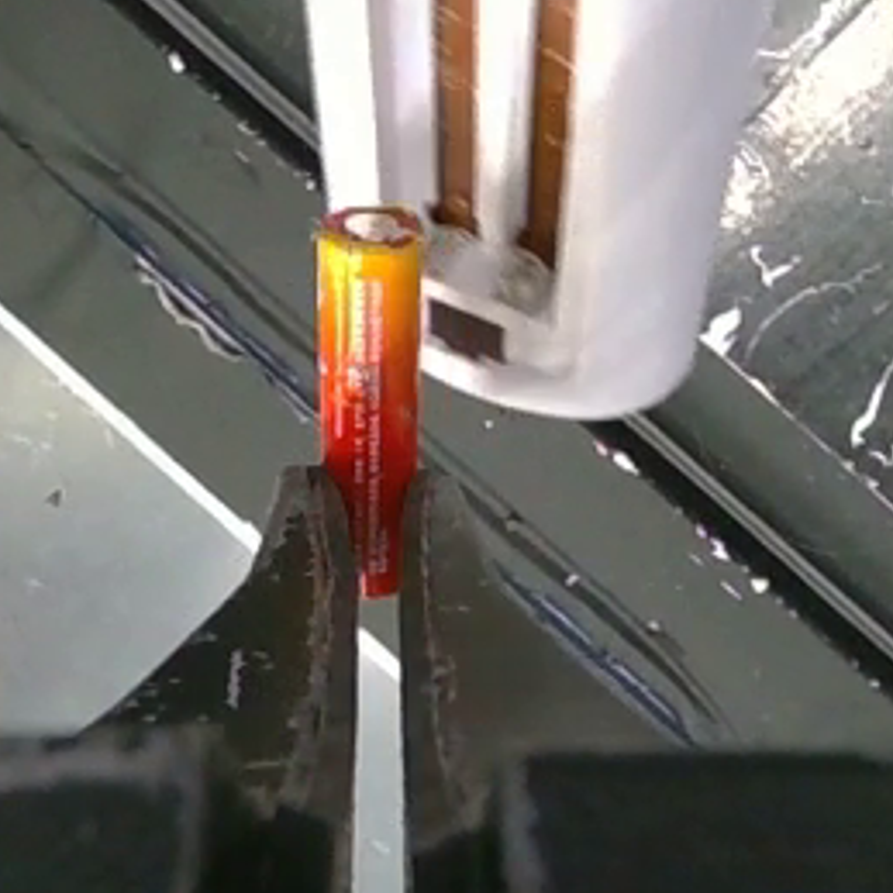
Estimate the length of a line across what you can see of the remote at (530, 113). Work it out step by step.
True size ≈ 4.0 cm
Endpoints: (317, 85), (737, 141)
Size in the image = √((737 − 317)² + (141 − 85)²) = 424 px
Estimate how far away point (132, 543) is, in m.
0.474
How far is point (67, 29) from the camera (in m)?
0.381
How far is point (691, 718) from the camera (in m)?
0.398
